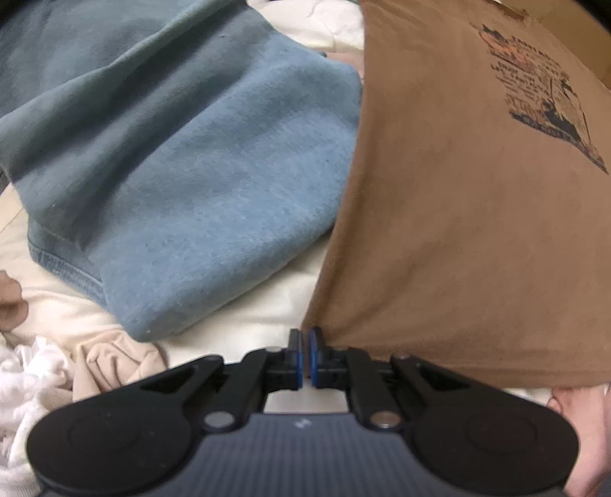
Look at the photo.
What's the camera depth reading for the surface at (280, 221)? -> 14.3 centimetres.
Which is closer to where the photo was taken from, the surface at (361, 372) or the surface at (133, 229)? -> The surface at (361, 372).
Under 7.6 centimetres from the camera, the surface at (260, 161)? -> No.
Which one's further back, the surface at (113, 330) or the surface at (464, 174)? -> The surface at (464, 174).
